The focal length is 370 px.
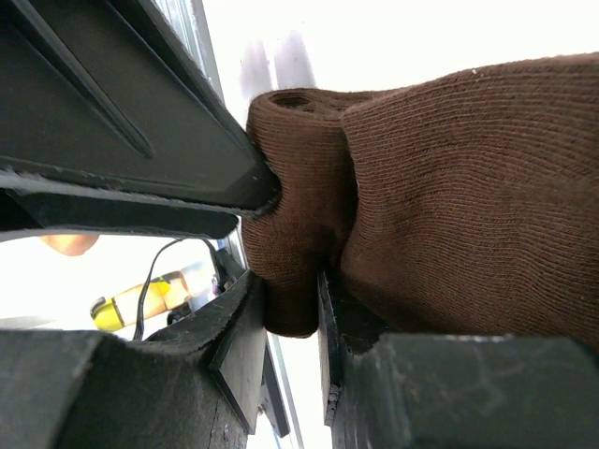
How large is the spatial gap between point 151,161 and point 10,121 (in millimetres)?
28

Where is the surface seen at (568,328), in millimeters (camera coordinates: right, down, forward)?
(47, 19, 66)

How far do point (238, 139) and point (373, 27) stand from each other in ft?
0.147

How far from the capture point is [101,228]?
13.8 centimetres

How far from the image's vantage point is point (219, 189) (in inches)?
3.77

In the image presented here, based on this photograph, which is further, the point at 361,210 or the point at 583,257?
the point at 361,210

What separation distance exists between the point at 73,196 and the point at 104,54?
70mm

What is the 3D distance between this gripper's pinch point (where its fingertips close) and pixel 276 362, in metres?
0.188

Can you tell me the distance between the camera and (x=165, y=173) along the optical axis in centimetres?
9.0

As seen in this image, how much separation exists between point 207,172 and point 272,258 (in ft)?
0.135

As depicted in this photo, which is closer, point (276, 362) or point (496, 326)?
point (496, 326)

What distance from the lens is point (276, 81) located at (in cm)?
14.3

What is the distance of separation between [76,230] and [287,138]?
91mm

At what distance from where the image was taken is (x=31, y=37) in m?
0.078

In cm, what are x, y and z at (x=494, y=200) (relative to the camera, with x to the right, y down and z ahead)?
(3.7, -0.4, 7.2)

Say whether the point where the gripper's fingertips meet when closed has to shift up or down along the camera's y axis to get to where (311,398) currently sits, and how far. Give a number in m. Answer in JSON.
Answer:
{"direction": "down", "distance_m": 0.107}

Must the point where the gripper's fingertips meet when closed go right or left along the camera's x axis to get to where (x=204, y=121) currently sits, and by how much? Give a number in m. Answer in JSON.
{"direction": "left", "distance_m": 0.022}

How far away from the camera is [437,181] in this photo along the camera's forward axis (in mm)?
82

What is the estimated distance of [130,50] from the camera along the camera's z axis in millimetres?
89

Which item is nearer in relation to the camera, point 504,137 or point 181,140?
point 504,137

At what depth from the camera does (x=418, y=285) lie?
100mm

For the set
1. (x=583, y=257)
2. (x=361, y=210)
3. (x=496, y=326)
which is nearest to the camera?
(x=583, y=257)

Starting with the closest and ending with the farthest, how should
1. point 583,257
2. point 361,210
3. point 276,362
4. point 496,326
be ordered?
point 583,257 < point 496,326 < point 361,210 < point 276,362

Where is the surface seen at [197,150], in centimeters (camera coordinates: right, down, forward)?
(-2.8, -1.9, 9.4)

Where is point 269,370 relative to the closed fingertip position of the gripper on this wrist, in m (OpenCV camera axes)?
(-0.028, 0.113, 0.176)

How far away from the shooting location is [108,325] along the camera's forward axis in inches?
26.18

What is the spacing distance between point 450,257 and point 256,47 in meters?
0.113
